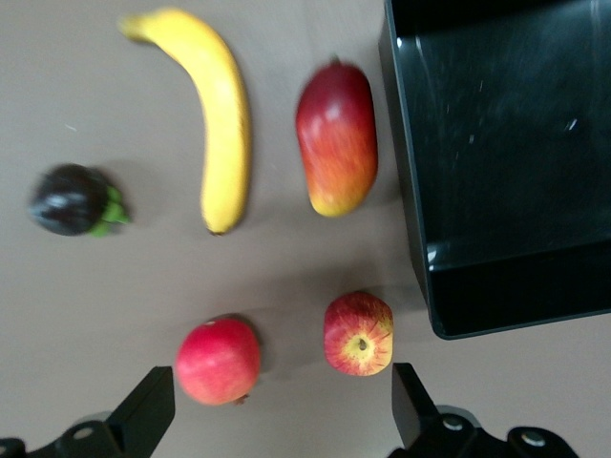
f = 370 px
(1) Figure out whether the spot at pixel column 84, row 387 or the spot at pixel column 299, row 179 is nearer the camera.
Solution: the spot at pixel column 299, row 179
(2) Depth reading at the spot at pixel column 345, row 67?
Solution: 27.7 cm
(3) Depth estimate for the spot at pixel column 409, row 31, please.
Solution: 29.8 cm
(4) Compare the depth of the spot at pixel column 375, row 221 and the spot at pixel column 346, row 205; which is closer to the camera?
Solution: the spot at pixel column 346, row 205
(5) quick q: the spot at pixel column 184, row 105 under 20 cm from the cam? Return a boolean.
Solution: false
